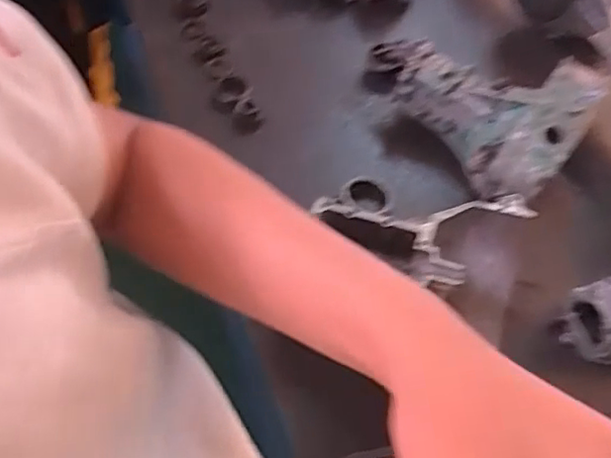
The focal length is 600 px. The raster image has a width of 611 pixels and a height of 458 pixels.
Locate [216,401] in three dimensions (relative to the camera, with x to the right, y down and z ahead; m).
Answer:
(-0.051, 0.098, 0.340)

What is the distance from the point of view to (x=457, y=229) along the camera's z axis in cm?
85.8

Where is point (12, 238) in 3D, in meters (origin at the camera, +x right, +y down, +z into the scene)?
(-0.115, 0.004, 0.232)

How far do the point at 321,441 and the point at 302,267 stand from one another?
0.495m

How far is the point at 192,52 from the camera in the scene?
119.0 centimetres

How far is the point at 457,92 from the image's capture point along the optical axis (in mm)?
1002

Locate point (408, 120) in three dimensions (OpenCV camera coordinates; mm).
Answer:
(181, -192, 1048)

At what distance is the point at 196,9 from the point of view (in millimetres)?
1215

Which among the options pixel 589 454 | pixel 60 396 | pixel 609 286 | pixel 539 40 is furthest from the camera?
pixel 539 40

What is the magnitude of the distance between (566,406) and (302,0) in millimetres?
1190

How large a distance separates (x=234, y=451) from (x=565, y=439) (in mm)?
196

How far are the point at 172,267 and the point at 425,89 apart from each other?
77.4 cm

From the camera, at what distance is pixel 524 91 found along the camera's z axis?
96.6 cm

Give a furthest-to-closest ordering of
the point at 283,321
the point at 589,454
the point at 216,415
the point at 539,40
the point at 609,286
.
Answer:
the point at 539,40 → the point at 609,286 → the point at 216,415 → the point at 283,321 → the point at 589,454

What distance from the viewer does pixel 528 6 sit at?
3.792 feet

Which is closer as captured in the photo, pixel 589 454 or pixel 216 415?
pixel 589 454

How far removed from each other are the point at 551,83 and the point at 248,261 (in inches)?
32.80

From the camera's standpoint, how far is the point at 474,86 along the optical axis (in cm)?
98.8

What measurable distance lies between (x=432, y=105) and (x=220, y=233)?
787mm

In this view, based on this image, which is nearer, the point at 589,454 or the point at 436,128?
the point at 589,454

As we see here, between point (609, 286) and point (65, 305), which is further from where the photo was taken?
point (609, 286)

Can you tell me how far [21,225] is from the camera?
0.782ft

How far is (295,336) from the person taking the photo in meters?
0.297
